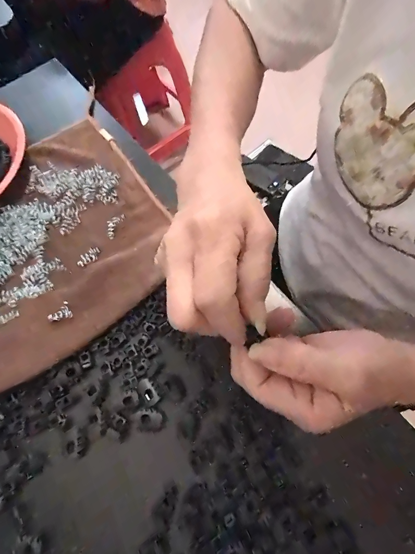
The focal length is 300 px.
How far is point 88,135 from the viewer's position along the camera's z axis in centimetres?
35.6

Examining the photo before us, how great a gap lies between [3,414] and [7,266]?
135 millimetres

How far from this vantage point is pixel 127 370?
0.825 feet

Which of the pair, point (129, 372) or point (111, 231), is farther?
point (111, 231)

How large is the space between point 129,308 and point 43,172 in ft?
0.645

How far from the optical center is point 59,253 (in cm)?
30.0

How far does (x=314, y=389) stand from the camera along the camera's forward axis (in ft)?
0.593

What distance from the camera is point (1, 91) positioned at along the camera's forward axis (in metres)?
0.419

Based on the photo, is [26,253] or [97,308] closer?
[97,308]

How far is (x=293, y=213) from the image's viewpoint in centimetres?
42.0

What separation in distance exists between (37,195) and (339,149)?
306 mm

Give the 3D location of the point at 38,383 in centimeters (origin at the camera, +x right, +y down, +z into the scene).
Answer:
(-14.0, 8.8, 25.0)

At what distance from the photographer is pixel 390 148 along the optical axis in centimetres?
21.9

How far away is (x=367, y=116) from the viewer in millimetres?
224

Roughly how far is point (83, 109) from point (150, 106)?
0.130 meters

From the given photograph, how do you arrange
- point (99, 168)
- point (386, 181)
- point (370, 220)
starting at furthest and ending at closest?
1. point (99, 168)
2. point (370, 220)
3. point (386, 181)

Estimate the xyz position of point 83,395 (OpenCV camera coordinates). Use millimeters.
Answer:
(-101, 97, 245)

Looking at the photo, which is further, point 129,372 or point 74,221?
point 74,221

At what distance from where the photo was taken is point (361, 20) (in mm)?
205

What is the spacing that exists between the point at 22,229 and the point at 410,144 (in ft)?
1.138

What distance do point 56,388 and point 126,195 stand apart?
195 millimetres

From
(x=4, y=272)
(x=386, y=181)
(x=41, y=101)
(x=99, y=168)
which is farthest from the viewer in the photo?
(x=41, y=101)

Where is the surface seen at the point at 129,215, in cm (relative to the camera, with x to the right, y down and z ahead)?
(-8.0, -6.4, 31.0)
